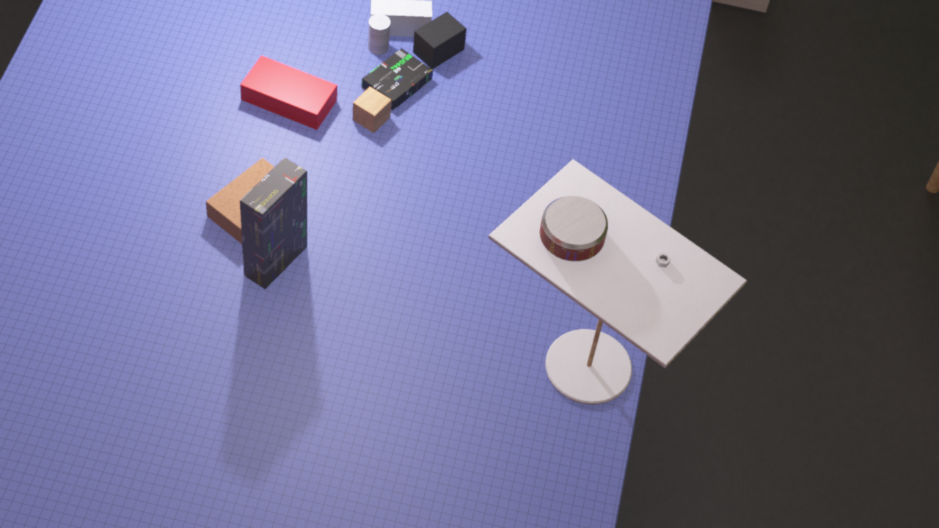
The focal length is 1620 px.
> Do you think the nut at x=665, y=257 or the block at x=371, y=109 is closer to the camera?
The nut
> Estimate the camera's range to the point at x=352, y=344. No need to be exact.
227 centimetres
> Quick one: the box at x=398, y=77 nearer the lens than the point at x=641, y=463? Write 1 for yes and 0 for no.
1
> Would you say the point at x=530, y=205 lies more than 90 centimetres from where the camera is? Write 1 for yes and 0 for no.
1
